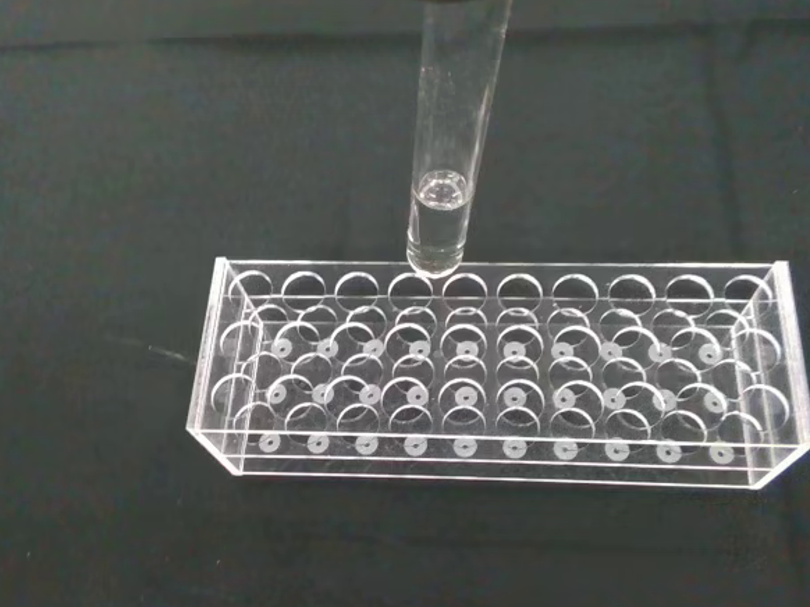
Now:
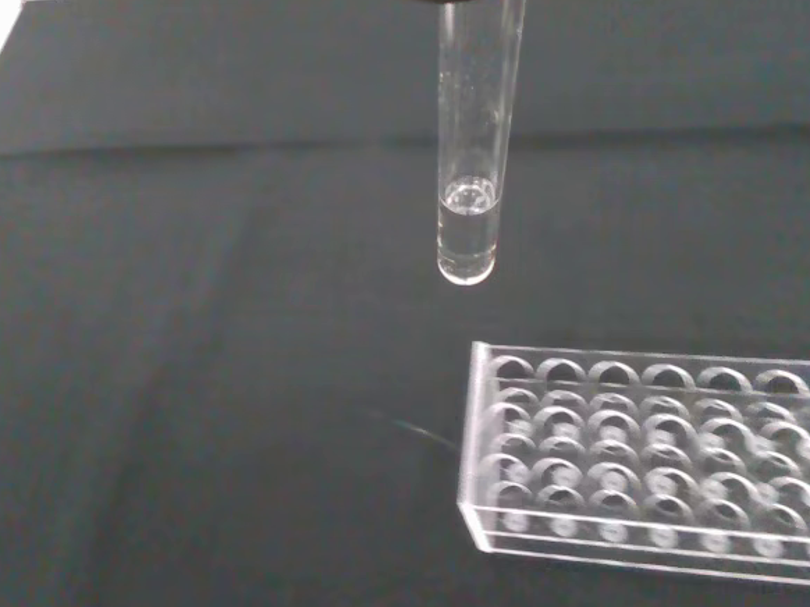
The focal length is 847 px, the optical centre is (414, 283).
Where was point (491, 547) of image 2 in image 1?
[239, 470]
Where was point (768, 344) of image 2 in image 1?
[513, 244]
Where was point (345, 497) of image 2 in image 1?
[83, 435]
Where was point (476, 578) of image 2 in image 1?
[222, 504]
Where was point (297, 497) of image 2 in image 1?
[28, 440]
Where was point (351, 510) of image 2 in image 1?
[89, 448]
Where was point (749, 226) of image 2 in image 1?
[499, 127]
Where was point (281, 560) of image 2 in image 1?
[12, 508]
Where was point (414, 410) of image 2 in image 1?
[158, 337]
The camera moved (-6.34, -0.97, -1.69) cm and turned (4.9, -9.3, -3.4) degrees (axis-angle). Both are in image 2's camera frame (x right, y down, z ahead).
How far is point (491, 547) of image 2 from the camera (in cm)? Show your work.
Match in image 1: (239, 470)
Lens distortion: small
Corrected for the turn = (239, 470) rotated by (-4.9, 9.3, 3.4) degrees = (364, 536)
Disparity in x = 364 - 491 = -127 px
Pixels from centre = 364 - 414 = -50 px
Depth = (focal length * move right - pixels from centre * move ahead) / disparity = (847 * (-6.34) - (-50) * (-1.69)) / (-127) = (-5369.98 - 84.5) / (-127) = -5454.48 / (-127) = 42.9 cm
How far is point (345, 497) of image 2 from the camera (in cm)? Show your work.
Match in image 1: (83, 435)
Lens distortion: small
Corrected for the turn = (83, 435) rotated by (-4.9, 9.3, 3.4) degrees = (219, 486)
Disparity in x = 219 - 345 = -126 px
Pixels from centre = 219 - 414 = -195 px
Depth = (focal length * move right - pixels from centre * move ahead) / disparity = (847 * (-6.34) - (-195) * (-1.69)) / (-126) = (-5369.98 - 329.55) / (-126) = -5699.53 / (-126) = 45.2 cm
